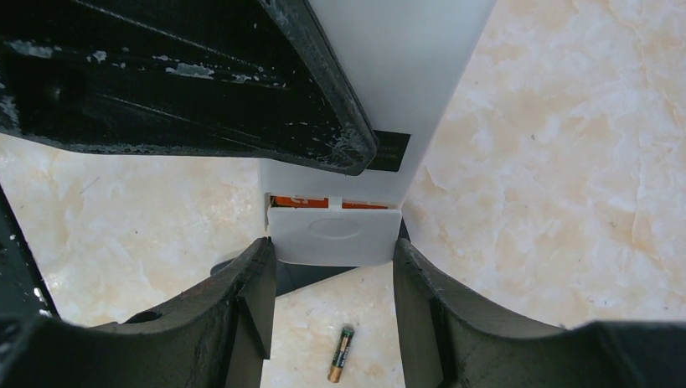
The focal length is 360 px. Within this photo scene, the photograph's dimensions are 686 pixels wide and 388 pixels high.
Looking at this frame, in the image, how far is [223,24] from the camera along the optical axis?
6.8 centimetres

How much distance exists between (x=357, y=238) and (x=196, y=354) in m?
0.084

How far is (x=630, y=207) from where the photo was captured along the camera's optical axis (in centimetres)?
29.8

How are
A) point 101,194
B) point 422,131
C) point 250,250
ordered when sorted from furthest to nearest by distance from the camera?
1. point 101,194
2. point 250,250
3. point 422,131

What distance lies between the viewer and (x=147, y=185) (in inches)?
10.85

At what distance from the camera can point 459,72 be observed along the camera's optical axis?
88mm

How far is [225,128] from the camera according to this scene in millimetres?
87

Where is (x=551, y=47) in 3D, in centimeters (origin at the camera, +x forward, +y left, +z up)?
(29.1, -16.9, 11.9)

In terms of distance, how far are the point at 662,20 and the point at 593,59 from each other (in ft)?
0.219

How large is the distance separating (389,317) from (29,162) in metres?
0.299

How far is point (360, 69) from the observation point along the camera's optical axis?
0.086 meters

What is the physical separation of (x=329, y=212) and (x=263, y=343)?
0.048 m

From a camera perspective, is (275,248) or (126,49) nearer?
(126,49)

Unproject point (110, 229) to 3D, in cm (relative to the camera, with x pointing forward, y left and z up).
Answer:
(27.5, 17.7, -2.7)

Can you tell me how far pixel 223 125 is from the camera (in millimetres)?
86

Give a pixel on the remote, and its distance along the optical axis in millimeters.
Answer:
(399, 69), 86 millimeters

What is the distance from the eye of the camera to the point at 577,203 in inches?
11.64

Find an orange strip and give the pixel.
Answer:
(300,202)

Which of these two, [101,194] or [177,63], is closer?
[177,63]
